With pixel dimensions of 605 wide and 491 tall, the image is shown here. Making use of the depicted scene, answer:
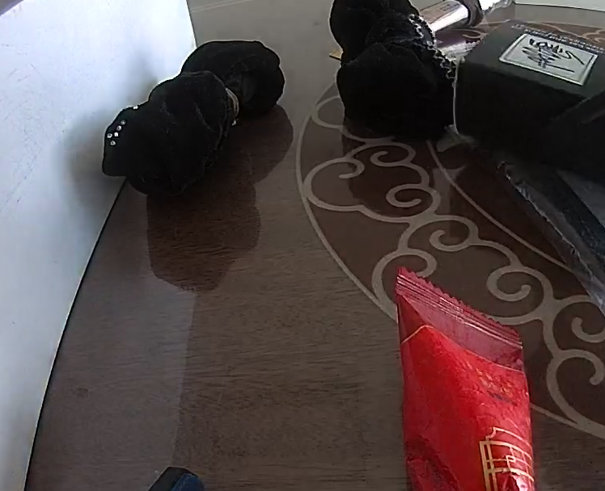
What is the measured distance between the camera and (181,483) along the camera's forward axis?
3.92 inches

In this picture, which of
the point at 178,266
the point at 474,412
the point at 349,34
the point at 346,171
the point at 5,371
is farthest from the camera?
the point at 349,34

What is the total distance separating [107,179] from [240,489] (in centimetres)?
14.9

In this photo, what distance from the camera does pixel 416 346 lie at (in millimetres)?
103

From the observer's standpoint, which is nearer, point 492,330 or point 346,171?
point 492,330

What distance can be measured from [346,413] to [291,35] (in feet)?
0.938

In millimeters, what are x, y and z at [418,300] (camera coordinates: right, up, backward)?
(26, -13, -111)

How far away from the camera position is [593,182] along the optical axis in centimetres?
15.4

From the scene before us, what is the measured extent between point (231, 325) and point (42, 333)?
0.067 m

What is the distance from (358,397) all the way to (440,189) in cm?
9.1

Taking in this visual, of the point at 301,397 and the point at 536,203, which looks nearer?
the point at 301,397

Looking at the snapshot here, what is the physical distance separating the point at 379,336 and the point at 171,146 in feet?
0.338

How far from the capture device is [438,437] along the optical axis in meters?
0.090

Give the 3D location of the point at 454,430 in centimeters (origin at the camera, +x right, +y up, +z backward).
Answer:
(2.9, -3.6, -8.8)

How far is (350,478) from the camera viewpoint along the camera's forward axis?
0.111m

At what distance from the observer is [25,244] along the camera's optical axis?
14.9 centimetres

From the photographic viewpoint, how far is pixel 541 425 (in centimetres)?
11.0

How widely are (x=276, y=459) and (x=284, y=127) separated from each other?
0.522 ft

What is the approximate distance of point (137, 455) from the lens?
0.126 metres

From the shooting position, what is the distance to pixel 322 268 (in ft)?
0.534

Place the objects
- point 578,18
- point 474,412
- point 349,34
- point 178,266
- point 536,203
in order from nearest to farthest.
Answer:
point 474,412 < point 536,203 < point 178,266 < point 349,34 < point 578,18

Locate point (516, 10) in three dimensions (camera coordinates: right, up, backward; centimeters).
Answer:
(15.4, 19.3, -33.7)

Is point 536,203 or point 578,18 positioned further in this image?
point 578,18
